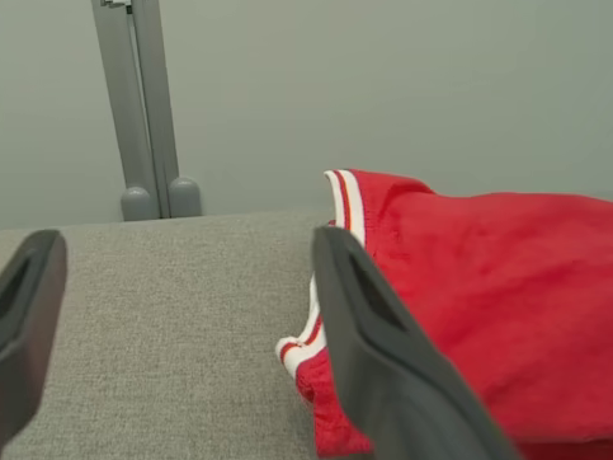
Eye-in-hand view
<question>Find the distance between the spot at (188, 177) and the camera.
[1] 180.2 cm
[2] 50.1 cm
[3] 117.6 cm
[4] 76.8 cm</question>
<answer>[4] 76.8 cm</answer>
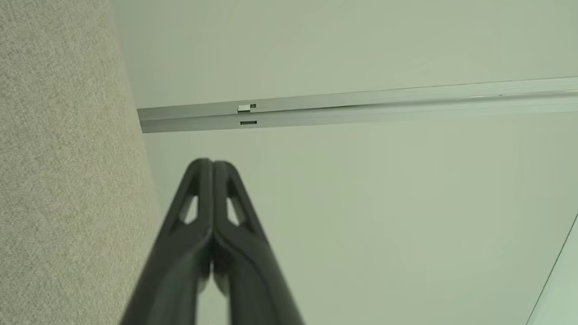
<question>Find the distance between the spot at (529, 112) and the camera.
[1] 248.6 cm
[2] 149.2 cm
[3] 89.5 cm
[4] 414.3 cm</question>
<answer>[3] 89.5 cm</answer>
